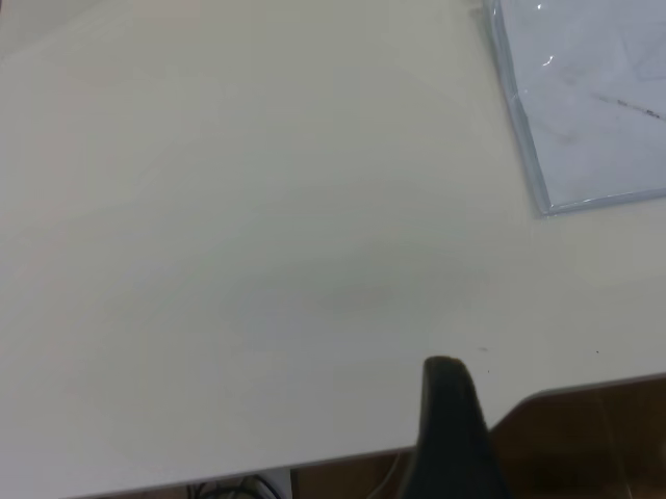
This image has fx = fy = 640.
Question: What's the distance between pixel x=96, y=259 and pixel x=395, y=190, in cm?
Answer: 25.7

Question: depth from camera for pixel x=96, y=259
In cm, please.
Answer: 53.5

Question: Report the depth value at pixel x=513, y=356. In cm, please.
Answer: 47.2

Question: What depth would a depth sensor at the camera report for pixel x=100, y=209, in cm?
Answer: 55.4

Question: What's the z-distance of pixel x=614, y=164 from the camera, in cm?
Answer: 53.0

